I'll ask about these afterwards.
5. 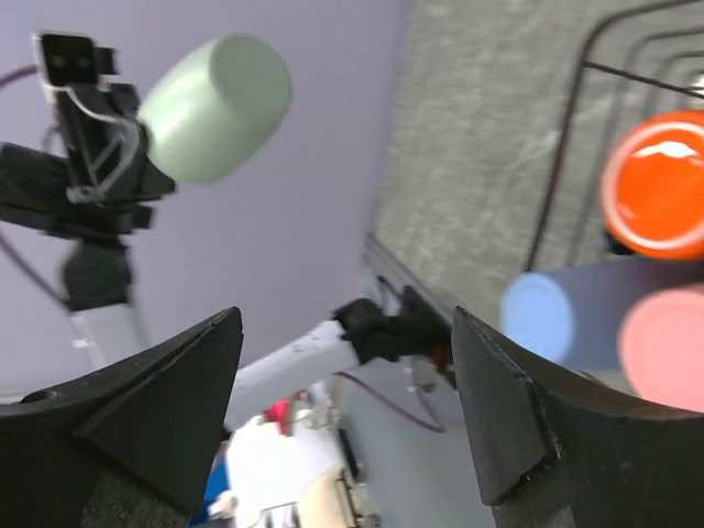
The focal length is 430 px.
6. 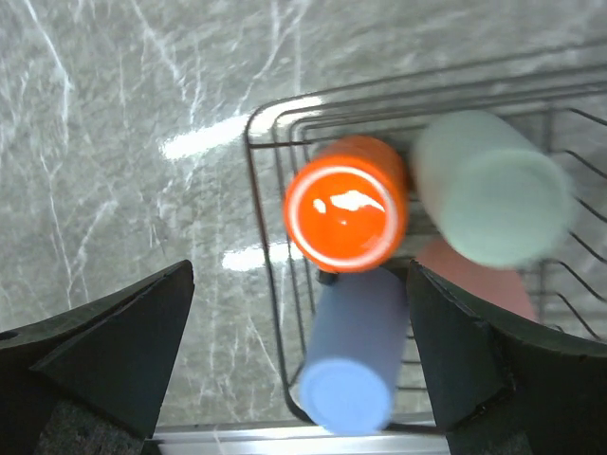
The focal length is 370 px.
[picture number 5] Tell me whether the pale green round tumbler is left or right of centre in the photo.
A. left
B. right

A

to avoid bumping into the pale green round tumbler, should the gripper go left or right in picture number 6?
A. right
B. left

B

